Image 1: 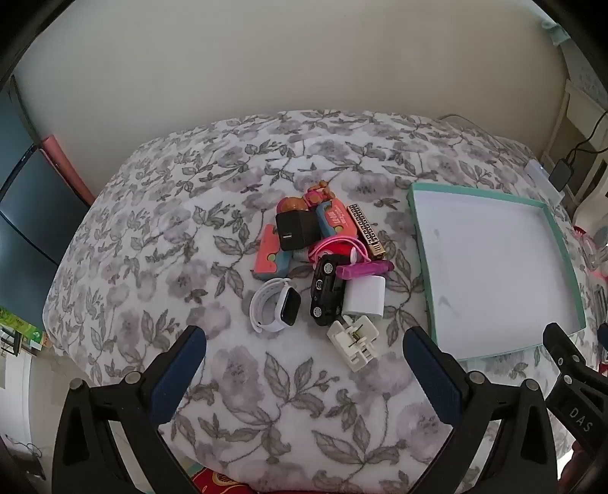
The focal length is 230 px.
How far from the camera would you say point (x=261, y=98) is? 0.516 m
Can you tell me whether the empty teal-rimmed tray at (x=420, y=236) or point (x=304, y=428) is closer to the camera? Point (x=304, y=428)
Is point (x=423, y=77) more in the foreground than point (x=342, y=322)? No
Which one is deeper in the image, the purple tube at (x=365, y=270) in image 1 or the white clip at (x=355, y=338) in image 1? The purple tube
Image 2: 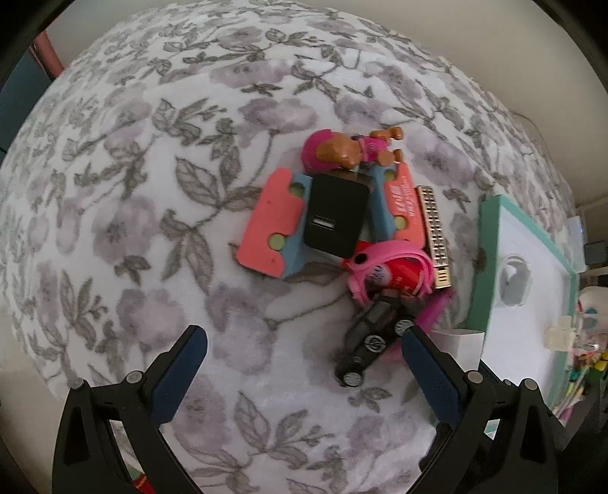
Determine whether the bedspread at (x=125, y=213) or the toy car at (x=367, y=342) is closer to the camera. The toy car
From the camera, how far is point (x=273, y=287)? 0.159 m
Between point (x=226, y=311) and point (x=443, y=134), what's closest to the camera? Point (x=226, y=311)
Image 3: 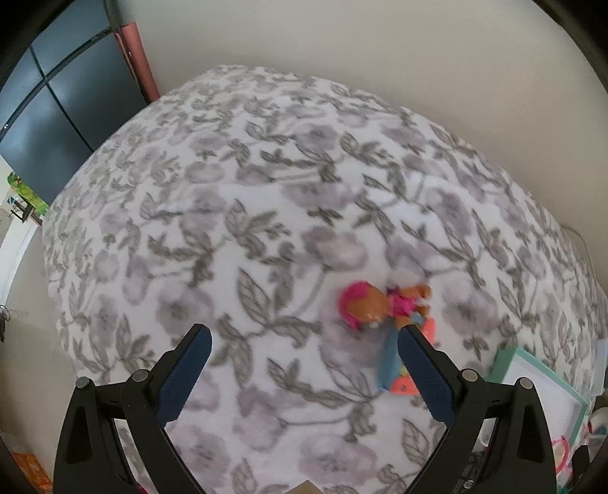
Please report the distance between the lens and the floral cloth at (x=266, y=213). 0.252 m
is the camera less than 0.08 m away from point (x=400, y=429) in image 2 No
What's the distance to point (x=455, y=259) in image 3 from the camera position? 0.220 m
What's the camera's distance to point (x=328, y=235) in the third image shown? 0.240 m
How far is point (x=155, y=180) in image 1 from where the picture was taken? 0.465 m
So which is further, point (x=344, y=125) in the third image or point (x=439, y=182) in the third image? Point (x=344, y=125) in the third image
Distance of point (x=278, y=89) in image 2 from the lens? 0.182 m
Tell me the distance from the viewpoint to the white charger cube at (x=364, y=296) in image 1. 0.228 m
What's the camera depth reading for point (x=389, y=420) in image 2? 0.155 m
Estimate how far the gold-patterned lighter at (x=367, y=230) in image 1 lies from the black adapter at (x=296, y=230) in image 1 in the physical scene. 0.088 m
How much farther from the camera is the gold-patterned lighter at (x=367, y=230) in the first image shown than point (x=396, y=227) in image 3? 0.041 m
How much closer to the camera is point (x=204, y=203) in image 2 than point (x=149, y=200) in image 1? 0.267 m
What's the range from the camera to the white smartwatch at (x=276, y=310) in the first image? 0.231 m
